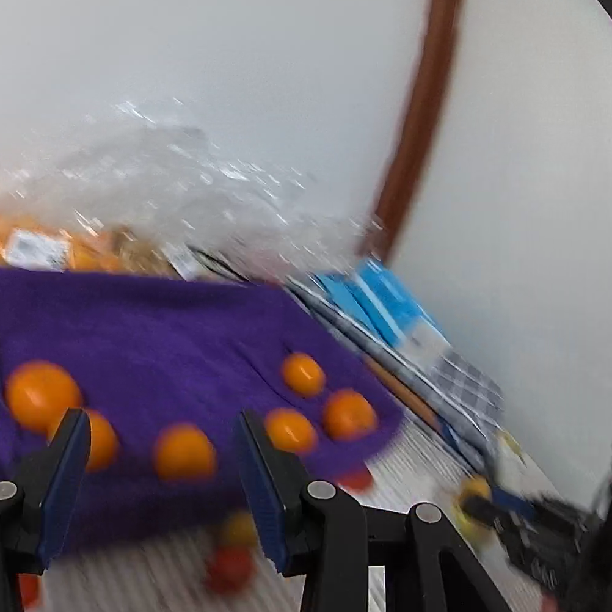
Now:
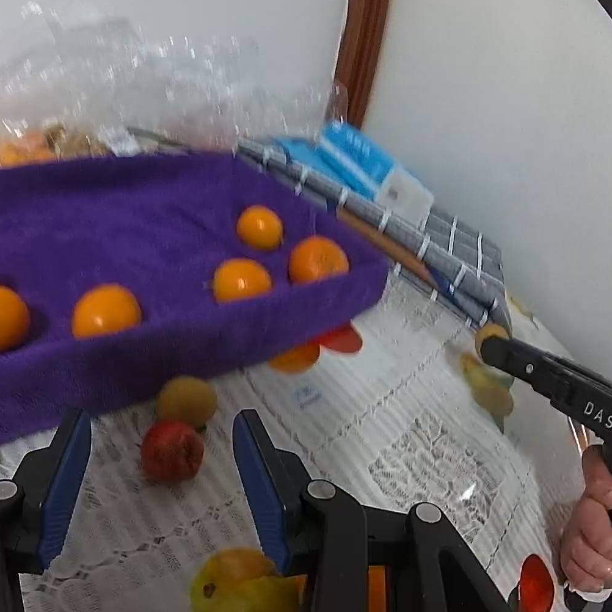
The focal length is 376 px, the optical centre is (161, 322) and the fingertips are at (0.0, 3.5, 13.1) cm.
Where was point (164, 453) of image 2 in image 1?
[218, 571]
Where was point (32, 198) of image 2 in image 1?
[103, 309]
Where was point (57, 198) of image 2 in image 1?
[125, 312]
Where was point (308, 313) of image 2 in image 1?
[339, 463]
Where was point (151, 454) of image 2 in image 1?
[208, 571]
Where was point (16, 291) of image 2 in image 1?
[100, 412]
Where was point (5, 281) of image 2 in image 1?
[89, 400]
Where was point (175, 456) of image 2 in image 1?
[226, 574]
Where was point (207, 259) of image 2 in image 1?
[257, 401]
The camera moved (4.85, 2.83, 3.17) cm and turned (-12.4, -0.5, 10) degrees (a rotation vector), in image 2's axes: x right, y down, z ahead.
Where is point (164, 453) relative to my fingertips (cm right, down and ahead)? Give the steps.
Match in image 1: (218, 571)
Lens distortion: too large to triangulate
Estimated depth ≈ 13.1 cm
Right of the camera = (x - centre x) · depth / focal length = (164 - 161) · 13.1 / 376 = 0.1 cm
Down from the camera = (y - centre y) · depth / focal length = (453 - 322) · 13.1 / 376 = 4.6 cm
Offset = (right, down, depth) - fingertips = (0.1, 4.6, 13.1) - (0.0, 3.5, 13.1) = (0.1, 1.1, 0.0) cm
Would closing now pinch that exact spot? maybe
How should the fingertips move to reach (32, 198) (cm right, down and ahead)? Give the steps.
Match in image 1: (103, 309)
Lens distortion: too large to triangulate
Estimated depth ≈ 27.7 cm
Right of the camera ≈ -10.4 cm
Down from the camera ≈ -9.9 cm
Offset = (right, down, depth) - fingertips = (-10.4, -9.9, 27.7) - (0.0, 3.5, 13.1) = (-10.4, -13.4, 14.6) cm
Would closing now pinch that exact spot? no
